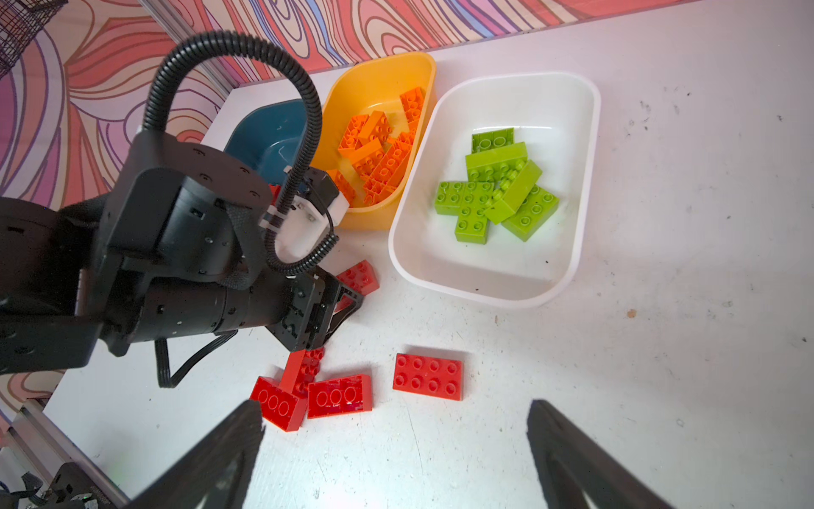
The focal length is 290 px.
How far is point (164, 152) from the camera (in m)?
0.143
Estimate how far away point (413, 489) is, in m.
0.251
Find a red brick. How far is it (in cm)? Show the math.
Location: (427, 376)
Edges: (394, 372), (462, 381)
Apparent size = √((462 - 394)² + (381 - 372)²) = 69 px
Physical size ≈ 6.4 cm
Distance = focal length × physical size / apparent size = 290 × 6.4 / 69 = 26.9 cm
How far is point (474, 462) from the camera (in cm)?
24.3
